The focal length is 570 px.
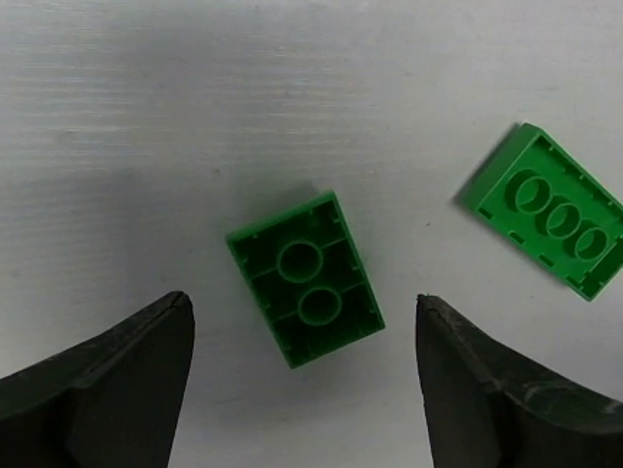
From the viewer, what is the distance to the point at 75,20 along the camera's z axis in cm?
14.2

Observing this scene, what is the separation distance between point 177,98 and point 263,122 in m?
0.024

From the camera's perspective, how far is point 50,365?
0.094 m

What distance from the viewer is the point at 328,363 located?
200mm

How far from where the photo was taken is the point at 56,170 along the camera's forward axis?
0.155 meters

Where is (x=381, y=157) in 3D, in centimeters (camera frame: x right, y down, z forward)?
(2.1, -2.3, 17.3)

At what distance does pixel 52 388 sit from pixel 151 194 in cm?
8.7

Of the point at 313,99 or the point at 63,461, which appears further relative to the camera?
the point at 313,99

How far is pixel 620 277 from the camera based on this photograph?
0.211m

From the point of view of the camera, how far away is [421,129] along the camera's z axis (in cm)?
17.2

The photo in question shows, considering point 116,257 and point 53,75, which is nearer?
point 53,75

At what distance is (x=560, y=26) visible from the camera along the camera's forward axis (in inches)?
6.59

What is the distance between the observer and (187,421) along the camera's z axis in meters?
0.197

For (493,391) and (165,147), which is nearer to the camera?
(493,391)

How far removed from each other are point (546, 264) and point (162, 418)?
133 mm

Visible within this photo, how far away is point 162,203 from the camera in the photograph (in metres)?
0.165

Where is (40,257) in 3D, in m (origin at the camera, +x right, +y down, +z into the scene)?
(-0.078, 0.007, 0.164)

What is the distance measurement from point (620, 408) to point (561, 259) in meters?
0.129

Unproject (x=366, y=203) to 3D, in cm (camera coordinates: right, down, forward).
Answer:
(1.7, -1.0, 17.8)

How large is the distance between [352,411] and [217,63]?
13.3cm

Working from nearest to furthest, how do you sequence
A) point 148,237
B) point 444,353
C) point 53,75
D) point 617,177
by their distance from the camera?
point 444,353, point 53,75, point 148,237, point 617,177

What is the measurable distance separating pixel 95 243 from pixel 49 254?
0.013 meters

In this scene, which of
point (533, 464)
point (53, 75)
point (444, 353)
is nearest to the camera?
point (533, 464)
